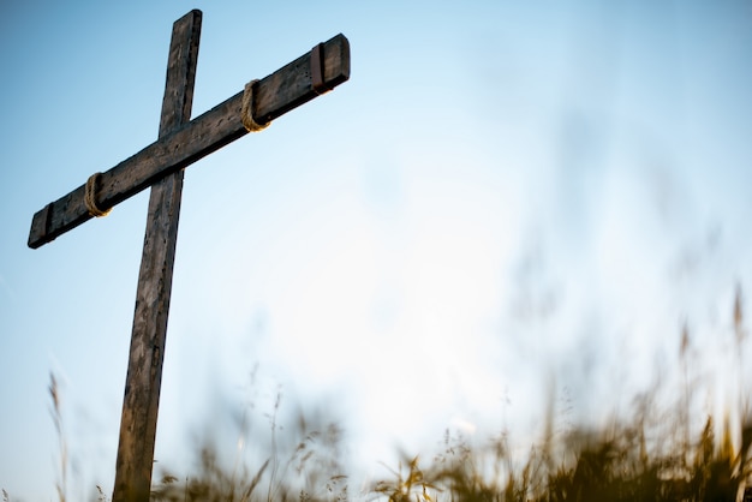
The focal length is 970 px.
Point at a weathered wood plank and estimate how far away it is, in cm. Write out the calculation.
Location: (195, 139)
Opposite edges: (29, 235), (348, 51)
Size in pixels = sqrt((348 - 29)^2 + (235 - 51)^2) = 368 px
Actual size ≈ 182.0 cm
Distance from the camera = focal length * actual size / size in pixels = 970 * 182.0 / 368 = 479.7 cm
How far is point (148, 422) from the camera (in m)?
4.28
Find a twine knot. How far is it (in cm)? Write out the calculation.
Location: (250, 109)
Opposite edges: (246, 84), (254, 131)
Size in pixels = sqrt((254 - 246)^2 + (131 - 84)^2) = 48 px
Actual size ≈ 22.1 cm
Distance from the camera = focal length * actual size / size in pixels = 970 * 22.1 / 48 = 446.6 cm
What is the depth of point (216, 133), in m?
4.67
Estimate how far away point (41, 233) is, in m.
5.49
